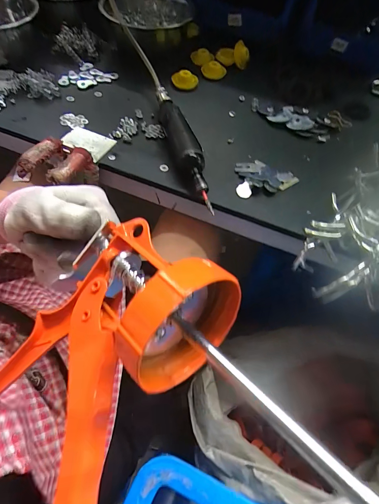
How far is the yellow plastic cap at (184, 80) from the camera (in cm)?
55.6
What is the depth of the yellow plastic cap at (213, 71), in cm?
56.0
